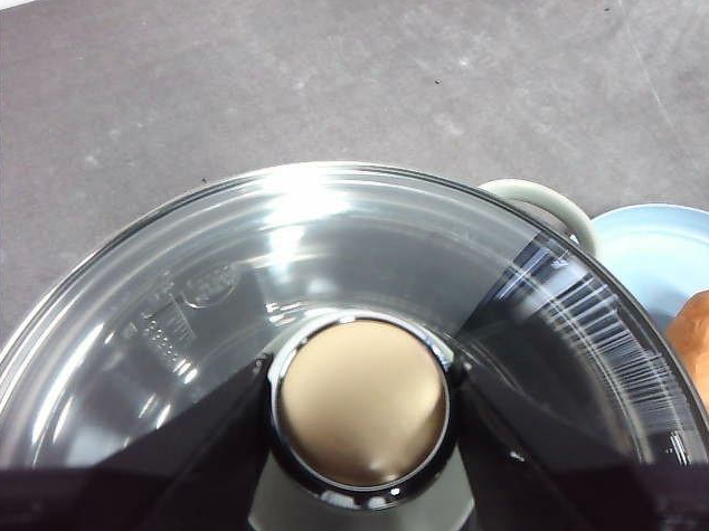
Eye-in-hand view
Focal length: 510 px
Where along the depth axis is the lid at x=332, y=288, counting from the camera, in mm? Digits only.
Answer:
233
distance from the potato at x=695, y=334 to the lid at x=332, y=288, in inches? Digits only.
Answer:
8.4
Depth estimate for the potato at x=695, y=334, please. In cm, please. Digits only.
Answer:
28.7
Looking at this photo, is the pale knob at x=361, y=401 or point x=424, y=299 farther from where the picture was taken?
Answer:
point x=424, y=299
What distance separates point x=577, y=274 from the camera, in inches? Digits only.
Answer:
8.0
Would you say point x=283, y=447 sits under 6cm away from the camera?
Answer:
No.
